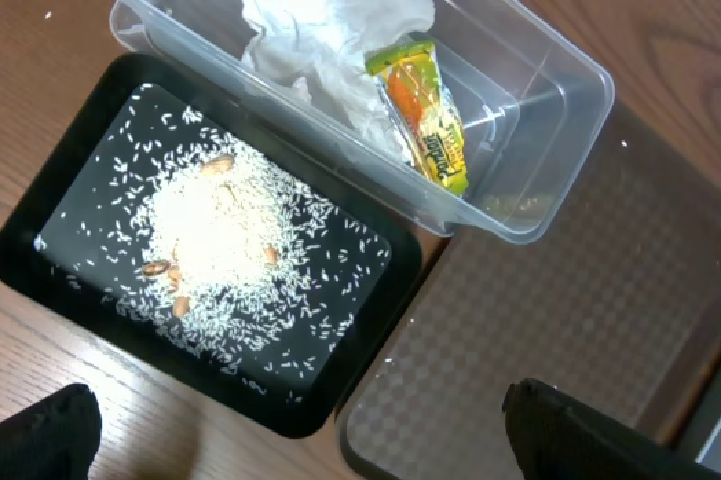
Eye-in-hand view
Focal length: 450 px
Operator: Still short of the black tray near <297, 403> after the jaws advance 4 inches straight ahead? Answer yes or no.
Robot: yes
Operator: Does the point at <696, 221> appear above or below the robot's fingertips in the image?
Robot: The point at <696, 221> appears above the robot's fingertips in the image.
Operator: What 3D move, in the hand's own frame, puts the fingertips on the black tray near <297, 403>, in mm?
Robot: The hand-frame displacement from the fingertips to the black tray near <297, 403> is 1 millimeter to the left, 212 millimeters down and 211 millimeters forward.
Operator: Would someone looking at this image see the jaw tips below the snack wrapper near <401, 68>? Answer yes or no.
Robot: Yes.
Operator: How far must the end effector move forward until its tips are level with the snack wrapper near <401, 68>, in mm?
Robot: Roughly 283 millimeters.
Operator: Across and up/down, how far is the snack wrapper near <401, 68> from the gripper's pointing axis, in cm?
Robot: Move 8 centimeters to the right and 5 centimeters up.
